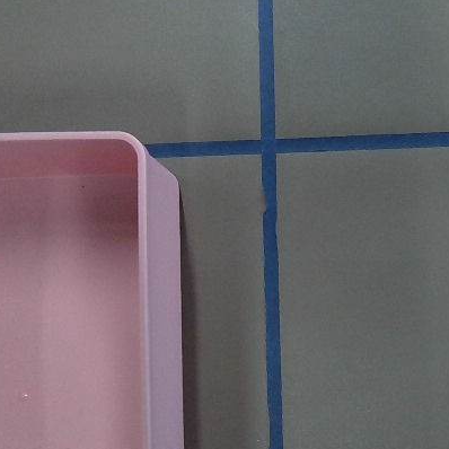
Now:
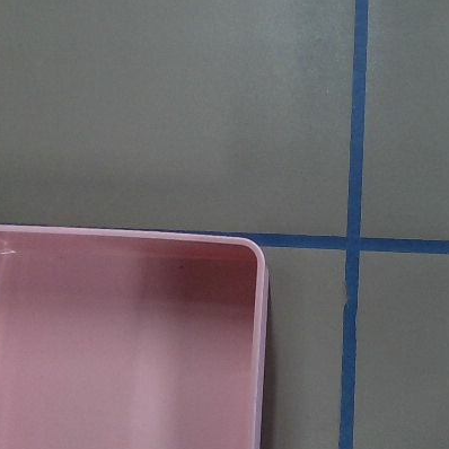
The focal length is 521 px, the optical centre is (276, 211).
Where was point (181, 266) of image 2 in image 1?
[82, 186]
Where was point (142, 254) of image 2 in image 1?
[39, 174]
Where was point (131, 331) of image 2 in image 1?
[34, 260]
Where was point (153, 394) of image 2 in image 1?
[64, 324]
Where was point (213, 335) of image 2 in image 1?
[124, 257]
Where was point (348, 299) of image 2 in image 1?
[266, 207]
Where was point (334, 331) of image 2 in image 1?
[254, 241]
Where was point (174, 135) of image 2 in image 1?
[63, 41]
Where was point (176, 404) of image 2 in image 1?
[90, 333]
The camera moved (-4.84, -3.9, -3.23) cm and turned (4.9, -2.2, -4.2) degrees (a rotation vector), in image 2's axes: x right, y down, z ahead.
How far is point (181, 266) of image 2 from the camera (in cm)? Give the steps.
Match in image 1: (82, 186)
Lens distortion: small
With the camera's turn undone = (82, 186) rotated by (-4.9, 2.2, 4.2) degrees = (105, 217)
Shift in x = 105 − 181 = -76 px
Pixels from centre = 105 − 276 = -171 px
Depth = (focal length × move right − pixels from centre × move ahead) / shift = (521 × (-4.84) − (-171) × (-3.23)) / (-76) = (-2521.64 − 552.33) / (-76) = -3073.97 / (-76) = 40.4 cm
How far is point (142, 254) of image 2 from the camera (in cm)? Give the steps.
Match in image 1: (39, 174)
Lens distortion: small
With the camera's turn undone = (39, 174) rotated by (-4.9, 2.2, 4.2) degrees = (65, 203)
Shift in x = 65 − 142 = -77 px
Pixels from centre = 65 − 276 = -211 px
Depth = (focal length × move right − pixels from centre × move ahead) / shift = (521 × (-4.84) − (-211) × (-3.23)) / (-77) = (-2521.64 − 681.53) / (-77) = -3203.17 / (-77) = 41.6 cm
